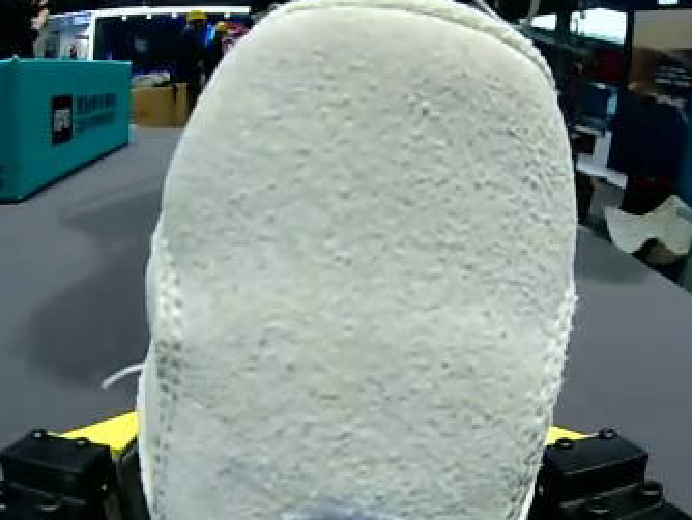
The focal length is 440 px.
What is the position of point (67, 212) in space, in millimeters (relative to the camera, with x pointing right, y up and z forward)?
(-246, 42, 330)

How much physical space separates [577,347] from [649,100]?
4068 millimetres

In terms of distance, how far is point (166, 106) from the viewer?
2955 millimetres

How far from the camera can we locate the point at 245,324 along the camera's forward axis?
0.052 metres

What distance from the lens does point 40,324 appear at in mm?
178

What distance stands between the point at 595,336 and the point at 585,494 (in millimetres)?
194

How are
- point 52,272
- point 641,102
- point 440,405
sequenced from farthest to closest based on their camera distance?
point 641,102, point 52,272, point 440,405

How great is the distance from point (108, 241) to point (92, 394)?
6.66 inches

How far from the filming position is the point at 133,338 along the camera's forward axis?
183 mm

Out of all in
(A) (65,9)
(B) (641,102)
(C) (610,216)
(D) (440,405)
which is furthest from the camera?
(A) (65,9)

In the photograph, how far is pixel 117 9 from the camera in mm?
4059

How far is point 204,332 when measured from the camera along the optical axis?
0.052 meters

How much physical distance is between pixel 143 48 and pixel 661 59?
206.66 inches

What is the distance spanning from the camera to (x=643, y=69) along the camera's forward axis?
9.867ft

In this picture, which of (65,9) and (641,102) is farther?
(65,9)

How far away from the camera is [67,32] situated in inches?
156.67

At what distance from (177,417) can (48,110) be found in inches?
18.56

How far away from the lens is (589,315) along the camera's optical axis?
25.1 centimetres

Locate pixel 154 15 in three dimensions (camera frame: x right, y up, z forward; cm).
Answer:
(-217.2, 277.8, 408.2)

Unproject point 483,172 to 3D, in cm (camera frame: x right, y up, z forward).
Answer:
(1.7, 1.1, 5.3)

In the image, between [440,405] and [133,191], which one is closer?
[440,405]

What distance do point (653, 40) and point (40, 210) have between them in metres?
4.309

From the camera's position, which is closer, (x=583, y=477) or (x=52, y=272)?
(x=583, y=477)
